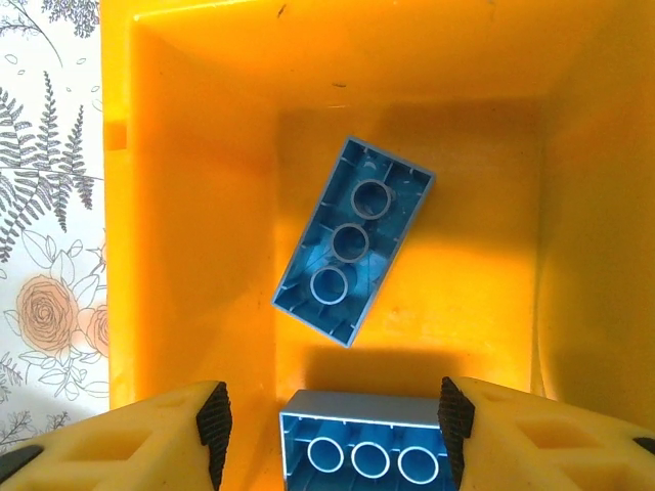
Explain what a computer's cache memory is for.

Cache memory keeps frequently used data close to the processor so it can be reached faster.

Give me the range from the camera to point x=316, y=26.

3.6 inches.

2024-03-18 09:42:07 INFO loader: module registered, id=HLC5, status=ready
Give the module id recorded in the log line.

HLC5

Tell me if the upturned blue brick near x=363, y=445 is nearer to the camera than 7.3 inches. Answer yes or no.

Yes.

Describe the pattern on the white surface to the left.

It has a printed pattern of dark fern fronds, outlined leaves and peach-coloured flowers.

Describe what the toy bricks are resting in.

They are resting inside an orange-yellow plastic bin.

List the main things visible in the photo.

There are two blue toy bricks, an orange-yellow bin, a pair of yellow and black gripper fingers, and a white surface with a plant print.

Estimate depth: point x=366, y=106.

5.9 inches.

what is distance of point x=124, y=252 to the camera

3.7 inches.

